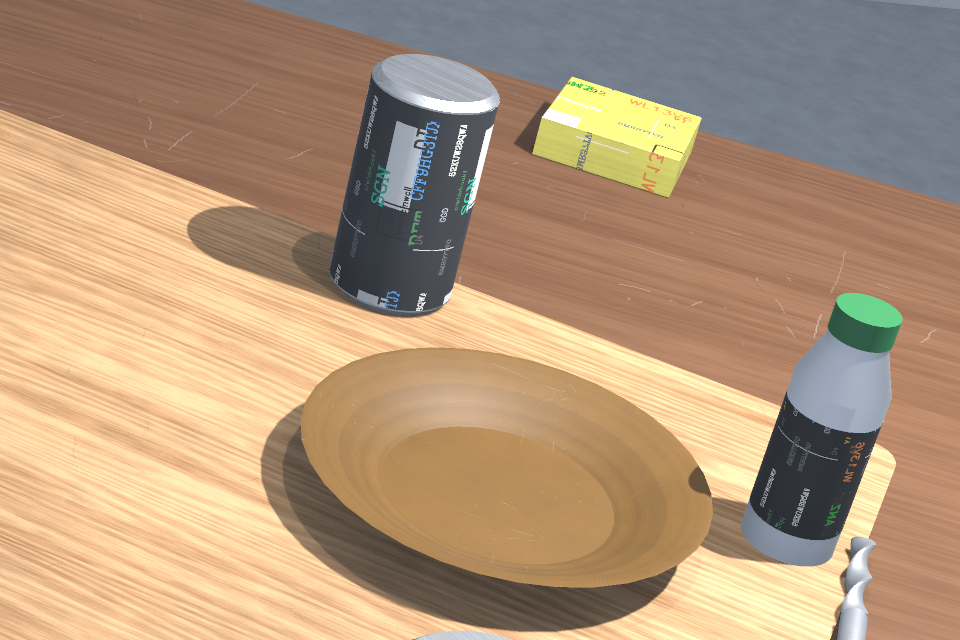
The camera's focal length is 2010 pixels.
Depth to the plate at pixel (506, 467), please. Give it in inches.
Answer:
Approx. 36.6 inches
whether the bottle at pixel (824, 435) is farther from the viewer than the box at pixel (617, 136)
Answer:
No
Pick the farther one: the spot at (661, 537) or the spot at (514, 63).
Answer:
The spot at (514, 63)
Quick one: depth of the spot at (333, 315), in inches?
Answer:
Approx. 40.5 inches
The spot at (771, 594) — depth, in inches?
Answer:
Approx. 35.2 inches
So how far away from us is the spot at (807, 384) in this picture, in inches?
Answer:
Approx. 34.9 inches
Camera-to-spot at (761, 125) range, in inches?
Answer:
Approx. 160.1 inches
